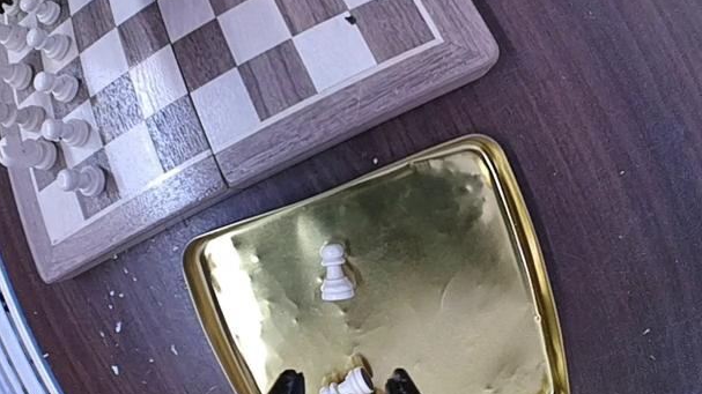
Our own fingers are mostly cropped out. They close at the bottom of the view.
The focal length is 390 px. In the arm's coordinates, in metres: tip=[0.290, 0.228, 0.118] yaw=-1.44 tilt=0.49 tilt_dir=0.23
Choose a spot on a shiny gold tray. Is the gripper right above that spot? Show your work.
Shiny gold tray: at (453, 306)
Where the gripper would land: (353, 296)
Gap right in the image ≈ 0.053 m
Gap up in the image ≈ -0.008 m
Image right, in the arm's axes = (cos(yaw), sin(yaw)) = (cos(-1.44), sin(-1.44)) = (0.130, -0.991)
Image up, in the arm's axes = (-sin(yaw), cos(yaw)) = (0.991, 0.130)
Move = gap right * image right + gap up * image up = 0.053 * (0.130, -0.991) + (-0.008) * (0.991, 0.130) = (-0.001, -0.054) m
Goal = tip + move = (0.290, 0.228) + (-0.001, -0.054) = (0.289, 0.174) m
Length of the move = sqrt((-0.001)^2 + (-0.054)^2) = 0.054 m
Lined up (within 0.02 m)? 0.054 >= 0.02, so no
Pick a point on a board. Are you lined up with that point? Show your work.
Board: at (245, 35)
Where the gripper would land: (353, 296)
Gap right in the image ≈ -0.049 m
Gap up in the image ≈ 0.129 m
Image right, in the arm's axes = (cos(yaw), sin(yaw)) = (cos(-1.44), sin(-1.44)) = (0.130, -0.991)
Image up, in the arm's axes = (-sin(yaw), cos(yaw)) = (0.991, 0.130)
Move = gap right * image right + gap up * image up = -0.049 * (0.130, -0.991) + 0.129 * (0.991, 0.130) = (0.121, 0.065) m
Goal = tip + move = (0.290, 0.228) + (0.121, 0.065) = (0.411, 0.293) m
Length of the move = sqrt(0.121^2 + 0.065^2) = 0.137 m
Lined up (within 0.02 m)? 0.137 >= 0.02, so no
